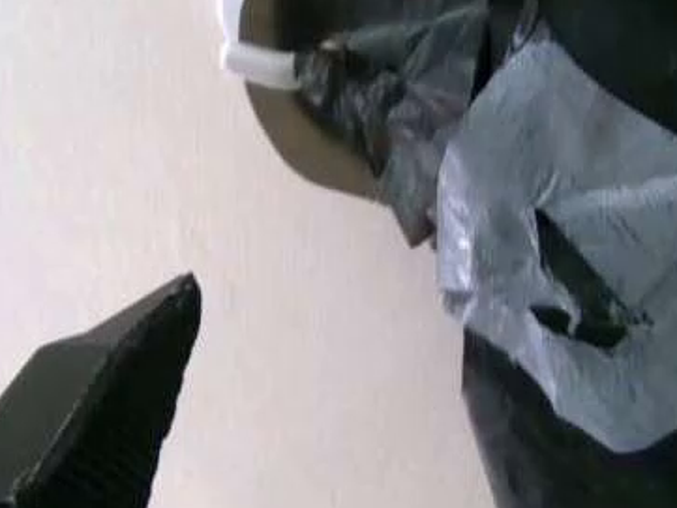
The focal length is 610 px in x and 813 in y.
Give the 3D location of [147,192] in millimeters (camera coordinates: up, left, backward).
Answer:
(20, 82, -275)

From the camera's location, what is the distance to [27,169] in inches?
12.18

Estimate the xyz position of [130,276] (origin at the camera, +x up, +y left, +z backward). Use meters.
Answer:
(-0.008, 0.101, -0.308)

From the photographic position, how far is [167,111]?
0.247 meters

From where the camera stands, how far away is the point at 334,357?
0.881ft

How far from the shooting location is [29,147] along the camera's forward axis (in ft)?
0.982

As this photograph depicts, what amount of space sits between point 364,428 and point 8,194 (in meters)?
0.203

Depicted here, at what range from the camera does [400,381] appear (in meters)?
0.257

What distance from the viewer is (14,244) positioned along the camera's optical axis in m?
0.350

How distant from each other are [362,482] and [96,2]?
200 mm

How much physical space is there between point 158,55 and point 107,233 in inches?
3.71

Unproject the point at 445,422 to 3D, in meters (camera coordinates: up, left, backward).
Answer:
(-0.054, -0.046, -0.255)

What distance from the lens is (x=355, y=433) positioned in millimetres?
290

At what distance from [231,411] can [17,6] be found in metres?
0.170

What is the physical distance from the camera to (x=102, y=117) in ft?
0.871

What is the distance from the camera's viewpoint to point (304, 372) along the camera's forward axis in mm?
284
